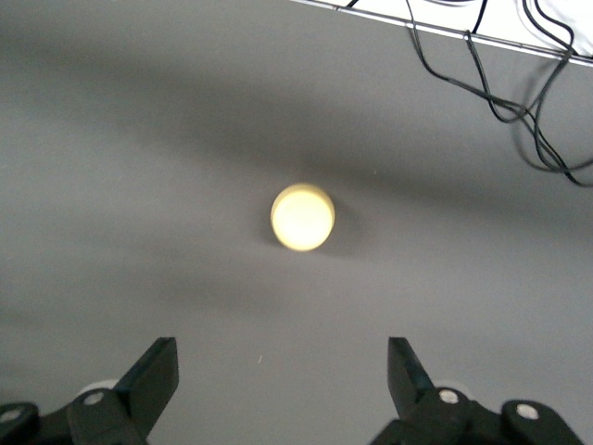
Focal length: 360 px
What distance separates the surface at (34, 288) from the camera?
Approx. 44.4 cm

How far is the yellow cup near (301, 216) from me, looking through this camera?
Approx. 34.8 cm

How far away does the surface at (78, 90) sit from the point where this was shot?
Approx. 42.1 cm

The surface at (394, 257) — depth?
Approx. 44.1 cm

Work out how far the surface at (506, 30) is from the camera's viewpoint.
Approx. 41.5 cm

How far is the surface at (507, 142) from where the picture was taken?
Approx. 42.8 cm

